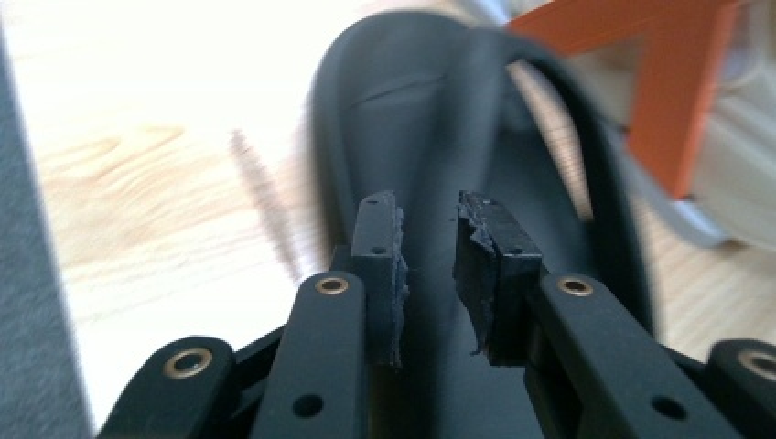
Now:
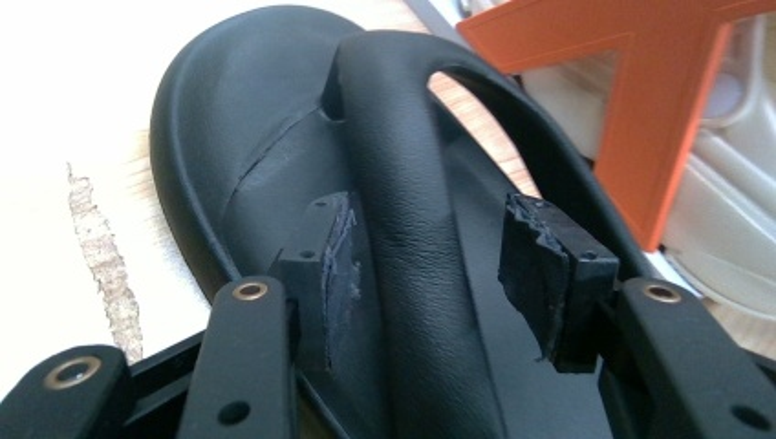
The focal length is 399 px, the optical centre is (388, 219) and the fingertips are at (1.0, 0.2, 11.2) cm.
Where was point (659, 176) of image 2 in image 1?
[682, 135]
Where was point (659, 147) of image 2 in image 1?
[682, 108]
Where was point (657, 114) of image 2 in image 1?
[679, 81]
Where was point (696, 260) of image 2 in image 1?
[722, 204]
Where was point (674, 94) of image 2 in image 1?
[691, 63]
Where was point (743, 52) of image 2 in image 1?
[747, 28]
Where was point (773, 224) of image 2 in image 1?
out of view
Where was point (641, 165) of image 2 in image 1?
[667, 125]
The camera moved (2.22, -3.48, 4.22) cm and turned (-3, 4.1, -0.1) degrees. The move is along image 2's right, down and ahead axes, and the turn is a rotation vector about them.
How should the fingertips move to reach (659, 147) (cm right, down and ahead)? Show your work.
In image 1: (682, 108)
Lens distortion: small
With the camera's turn undone = (682, 108) rotated by (3, -4.1, 0.1) degrees = (644, 92)
Parallax in y = 92 - 147 = -55 px
Pixels from centre = 92 - 219 = -127 px
Depth = (focal length × move down - pixels from centre × move ahead) / parallax = (399 × (-3.48) - (-127) × 4.22) / (-55) = (-1388.52 - (-535.94)) / (-55) = -852.58 / (-55) = 15.5 cm
Right of the camera ≈ 10.7 cm
Down from the camera ≈ -2.9 cm
Offset = (right, down, depth) - fingertips = (10.7, -2.9, 15.5) - (1.0, 0.2, 11.2) = (9.7, -3.1, 4.3) cm
Between the fingers? no
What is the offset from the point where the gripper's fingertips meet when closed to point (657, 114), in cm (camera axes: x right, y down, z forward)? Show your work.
In image 1: (679, 81)
Lens distortion: small
With the camera's turn undone = (679, 81) rotated by (3, -4.1, 0.1) degrees = (643, 65)
Parallax in y = 65 - 114 = -49 px
Pixels from centre = 65 - 219 = -154 px
Depth = (focal length × move down - pixels from centre × move ahead) / parallax = (399 × (-3.48) - (-154) × 4.22) / (-49) = (-1388.52 - (-649.88)) / (-49) = -738.64 / (-49) = 15.1 cm
Right of the camera ≈ 10.3 cm
Down from the camera ≈ -4.1 cm
Offset = (right, down, depth) - fingertips = (10.3, -4.1, 15.1) - (1.0, 0.2, 11.2) = (9.3, -4.3, 3.9) cm
Between the fingers? no
